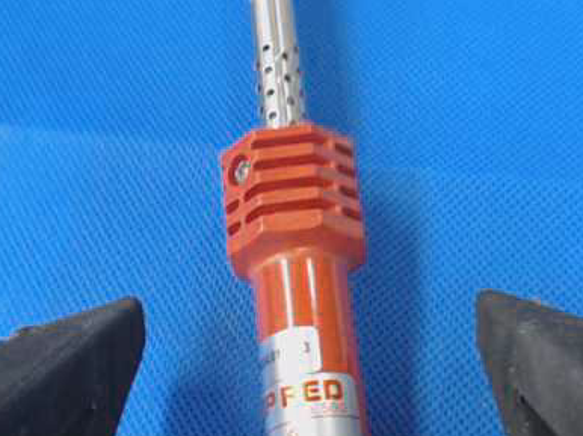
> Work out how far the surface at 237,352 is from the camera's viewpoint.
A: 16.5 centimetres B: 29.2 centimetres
A
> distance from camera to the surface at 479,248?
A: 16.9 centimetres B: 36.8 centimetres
A
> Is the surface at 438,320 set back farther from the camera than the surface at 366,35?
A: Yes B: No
B
